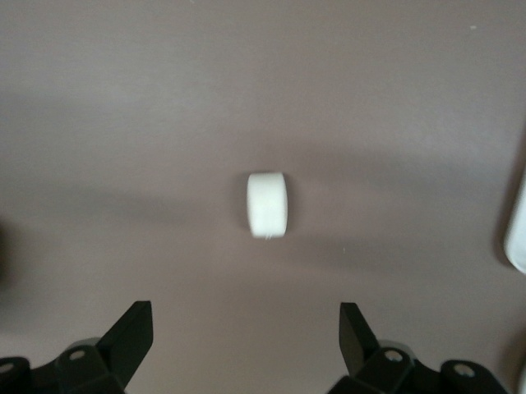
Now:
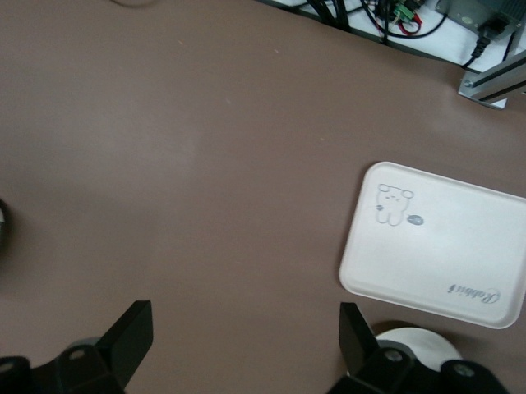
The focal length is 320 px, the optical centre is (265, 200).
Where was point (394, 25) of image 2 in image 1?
out of view
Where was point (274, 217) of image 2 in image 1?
[398, 174]
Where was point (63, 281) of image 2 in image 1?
[101, 307]
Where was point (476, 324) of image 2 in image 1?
out of view
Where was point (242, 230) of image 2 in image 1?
[350, 201]
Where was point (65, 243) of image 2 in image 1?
[89, 256]
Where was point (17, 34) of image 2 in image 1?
out of view
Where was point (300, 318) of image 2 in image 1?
[443, 314]
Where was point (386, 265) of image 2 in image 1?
out of view
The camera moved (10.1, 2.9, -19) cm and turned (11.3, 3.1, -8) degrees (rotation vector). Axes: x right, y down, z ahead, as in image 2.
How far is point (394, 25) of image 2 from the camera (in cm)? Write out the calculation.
Same point in image 1: out of view, so can't triangulate
Depth ≈ 51.7 cm
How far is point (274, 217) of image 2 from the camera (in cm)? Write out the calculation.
Same point in image 1: (398, 174)
Lens distortion: small
Without the rotation = (398, 174) rotated by (-11.3, -3.1, 8) degrees = (377, 254)
Disparity in x = 377 − 274 = 103 px
Pixels from centre = 377 − 265 = 112 px
Depth = (focal length × move right − pixels from centre × move ahead) ÷ disparity = (320 × 10.1 − 112 × (-19)) ÷ 103 = (3232 − (-2128)) ÷ 103 = 5360 ÷ 103 = 52.0 cm
